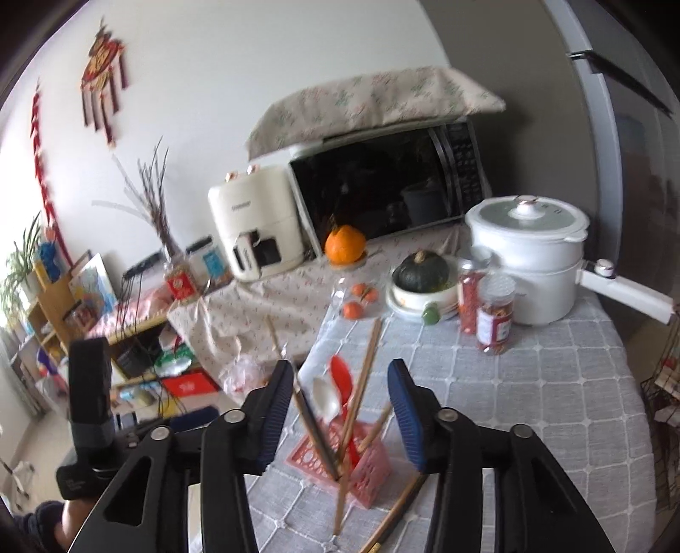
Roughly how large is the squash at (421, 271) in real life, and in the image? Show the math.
Physical size: about 10.2 cm
Edges: (396, 269), (449, 274)
Size in pixels = sqrt((449 - 396)^2 + (274 - 269)^2) = 53 px
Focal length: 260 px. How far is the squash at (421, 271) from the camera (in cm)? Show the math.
Depth = focal length * physical size / size in pixels = 260 * 10.2 / 53 = 50.0 cm
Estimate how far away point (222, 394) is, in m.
0.925
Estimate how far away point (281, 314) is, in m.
0.719
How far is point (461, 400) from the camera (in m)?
0.320
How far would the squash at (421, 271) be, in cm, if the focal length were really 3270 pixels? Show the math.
Depth = focal length * physical size / size in pixels = 3270 * 10.2 / 53 = 629.3 cm
